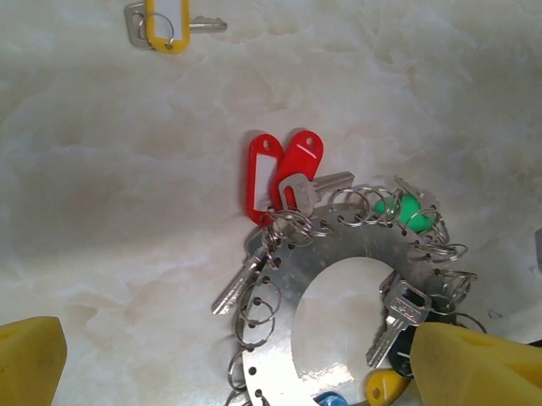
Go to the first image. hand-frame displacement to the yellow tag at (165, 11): Left 4 centimetres, up 8 centimetres, forward 14 centimetres.
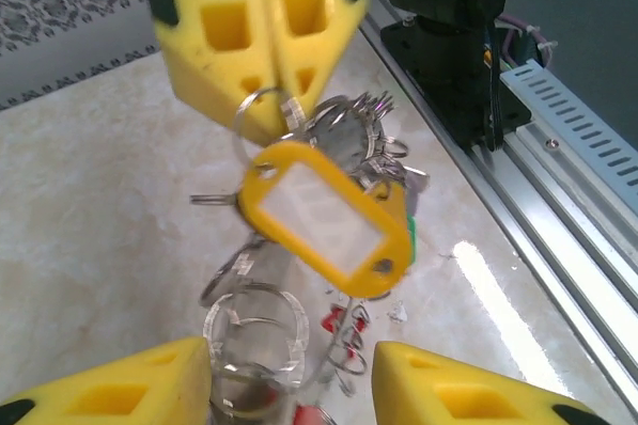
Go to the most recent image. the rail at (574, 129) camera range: 37 centimetres.
